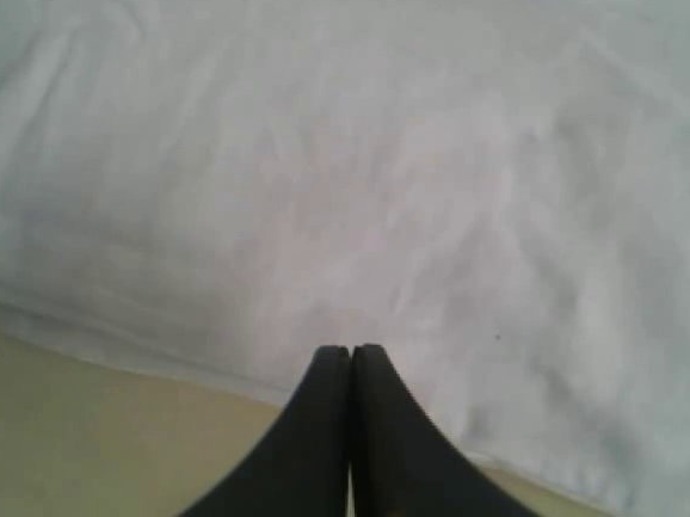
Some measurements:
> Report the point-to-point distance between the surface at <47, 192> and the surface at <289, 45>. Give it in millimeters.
My estimate is 82 mm.
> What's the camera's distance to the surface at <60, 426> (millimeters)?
Estimated at 173 mm.
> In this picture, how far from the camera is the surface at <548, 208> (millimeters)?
Depth: 156 mm.
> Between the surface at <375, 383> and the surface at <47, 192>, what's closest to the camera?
The surface at <375, 383> is the nearer one.
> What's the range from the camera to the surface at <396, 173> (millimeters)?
Roughly 162 mm from the viewpoint.
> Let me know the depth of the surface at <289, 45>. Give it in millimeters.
Around 166 mm.
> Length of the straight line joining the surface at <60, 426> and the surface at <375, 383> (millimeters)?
117 mm
